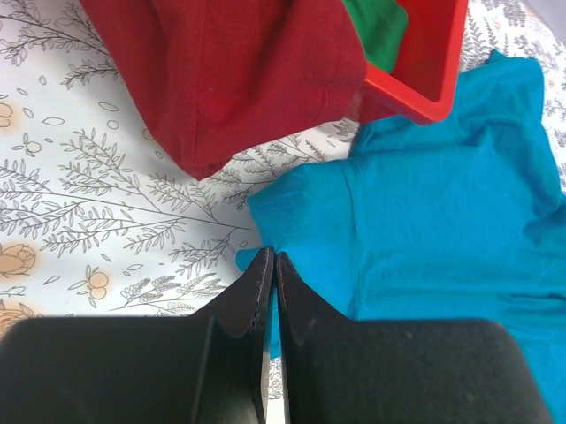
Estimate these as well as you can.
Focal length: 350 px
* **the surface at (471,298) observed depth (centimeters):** 35.4
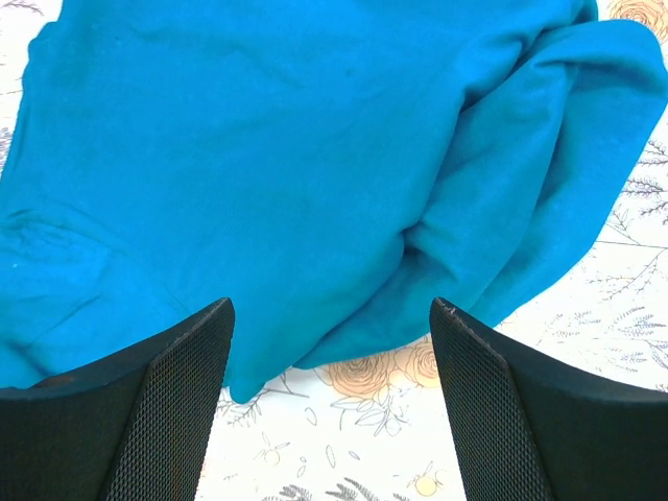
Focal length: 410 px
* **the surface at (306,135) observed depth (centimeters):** 25.2
